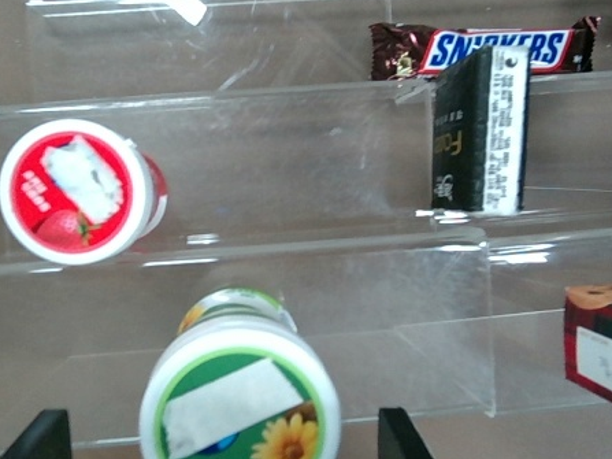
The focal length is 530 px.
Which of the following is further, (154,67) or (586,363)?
(154,67)

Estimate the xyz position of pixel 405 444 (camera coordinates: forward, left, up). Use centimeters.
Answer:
(11.9, -2.2, -4.8)

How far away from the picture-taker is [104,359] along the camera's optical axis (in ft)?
0.703

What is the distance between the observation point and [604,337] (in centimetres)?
20.9

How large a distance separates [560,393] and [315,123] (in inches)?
8.08

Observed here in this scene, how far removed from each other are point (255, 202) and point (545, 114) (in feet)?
0.701

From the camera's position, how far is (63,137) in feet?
0.611

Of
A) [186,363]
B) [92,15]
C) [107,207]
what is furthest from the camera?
[92,15]

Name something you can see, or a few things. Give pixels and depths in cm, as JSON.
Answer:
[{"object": "green gum", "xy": [240, 419], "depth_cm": 13.7}, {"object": "red-lidded bottle", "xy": [75, 191], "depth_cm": 18.7}]

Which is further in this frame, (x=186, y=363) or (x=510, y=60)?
(x=510, y=60)

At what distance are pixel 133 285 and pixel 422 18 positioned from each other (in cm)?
28.2

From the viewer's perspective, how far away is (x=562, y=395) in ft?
0.792

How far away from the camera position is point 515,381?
0.240 meters

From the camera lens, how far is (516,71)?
238 millimetres

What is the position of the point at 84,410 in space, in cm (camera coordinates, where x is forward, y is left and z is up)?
(21.4, 9.4, -7.7)

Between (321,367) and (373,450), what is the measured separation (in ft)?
0.900

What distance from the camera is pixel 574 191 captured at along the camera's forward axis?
1.282 feet

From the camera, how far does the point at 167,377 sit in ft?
0.442
